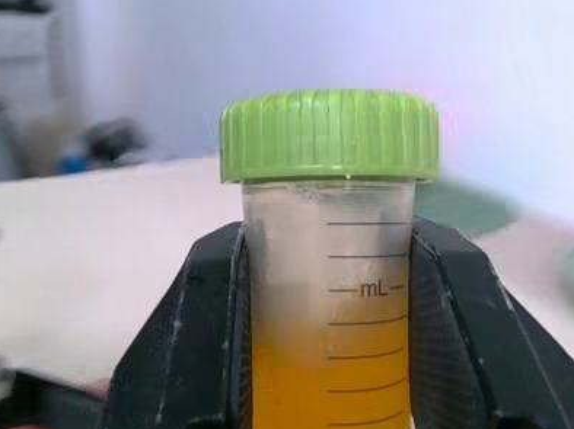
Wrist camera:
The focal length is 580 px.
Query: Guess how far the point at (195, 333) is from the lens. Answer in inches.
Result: 2.7 in
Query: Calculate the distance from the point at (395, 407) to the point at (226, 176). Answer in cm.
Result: 4.5 cm
